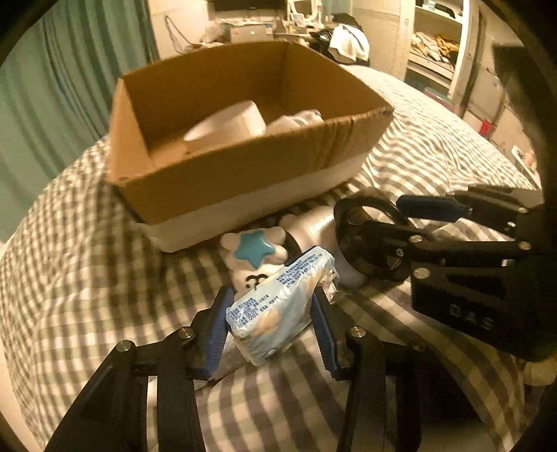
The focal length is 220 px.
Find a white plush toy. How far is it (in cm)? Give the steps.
Pixel: (254, 253)
Endpoints: (227, 267), (286, 250)
Size in the image = sqrt((286 - 227)**2 + (267 - 250)**2) = 61 px
Physical size ~ 4.7 cm
Distance = focal length * physical size / size in the image = 220 * 4.7 / 61 = 17.0 cm
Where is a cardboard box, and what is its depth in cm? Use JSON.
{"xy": [186, 196], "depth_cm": 11.3}
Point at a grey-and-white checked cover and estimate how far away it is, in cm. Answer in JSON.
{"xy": [109, 301], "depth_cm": 13.5}
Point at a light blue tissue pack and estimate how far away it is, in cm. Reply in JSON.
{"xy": [265, 319], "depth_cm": 10.2}
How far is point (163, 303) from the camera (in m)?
0.161
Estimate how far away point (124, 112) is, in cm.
13.2
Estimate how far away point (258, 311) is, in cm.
10.3
